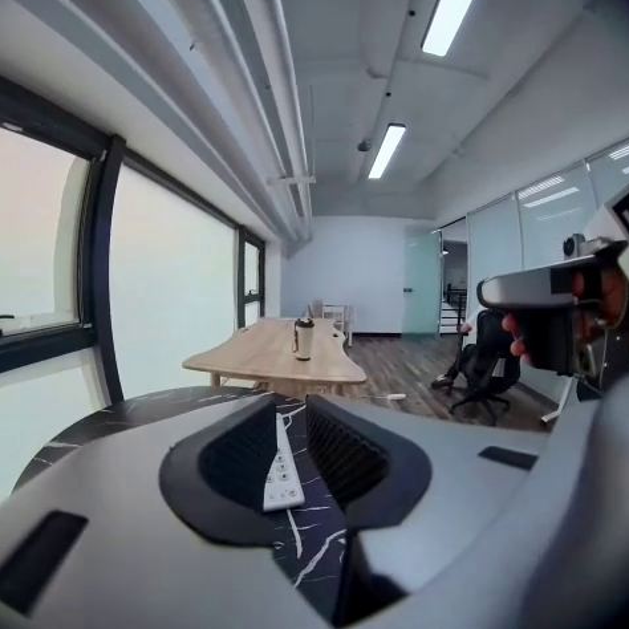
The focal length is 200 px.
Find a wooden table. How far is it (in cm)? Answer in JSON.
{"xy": [270, 356], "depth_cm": 95.1}
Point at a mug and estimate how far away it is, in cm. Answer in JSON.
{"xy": [303, 335], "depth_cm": 88.3}
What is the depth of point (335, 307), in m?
3.554
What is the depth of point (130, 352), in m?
0.854
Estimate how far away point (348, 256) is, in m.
3.769
